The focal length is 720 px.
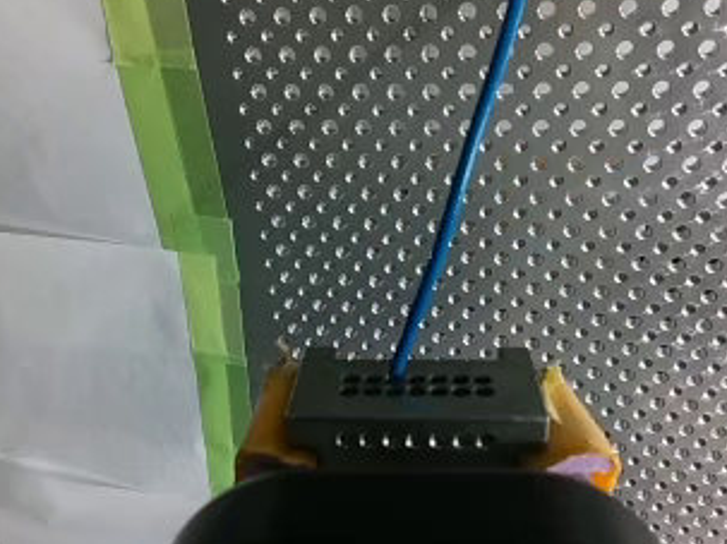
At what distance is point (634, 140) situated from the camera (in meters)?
0.39

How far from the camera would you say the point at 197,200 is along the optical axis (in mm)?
465

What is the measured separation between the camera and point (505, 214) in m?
0.42

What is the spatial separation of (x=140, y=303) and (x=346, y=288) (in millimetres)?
154

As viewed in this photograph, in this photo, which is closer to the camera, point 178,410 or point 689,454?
point 689,454

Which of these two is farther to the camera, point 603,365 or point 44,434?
point 44,434

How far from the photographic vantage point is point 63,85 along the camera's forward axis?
1.479 feet

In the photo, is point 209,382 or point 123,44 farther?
point 209,382

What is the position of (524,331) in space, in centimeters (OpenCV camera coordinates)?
(10.3, 3.8, 45.5)

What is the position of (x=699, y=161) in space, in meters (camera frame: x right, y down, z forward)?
(0.182, -0.060, 0.384)

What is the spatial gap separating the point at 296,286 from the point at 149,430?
200 mm

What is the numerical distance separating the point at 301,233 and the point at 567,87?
183mm

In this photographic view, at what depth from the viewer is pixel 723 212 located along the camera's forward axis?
39.0 cm

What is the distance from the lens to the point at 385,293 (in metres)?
0.47

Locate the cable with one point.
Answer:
(457, 185)

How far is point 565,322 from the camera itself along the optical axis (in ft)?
1.47

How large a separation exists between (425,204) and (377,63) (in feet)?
0.28

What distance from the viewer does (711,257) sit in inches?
15.90

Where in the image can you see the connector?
(416,391)
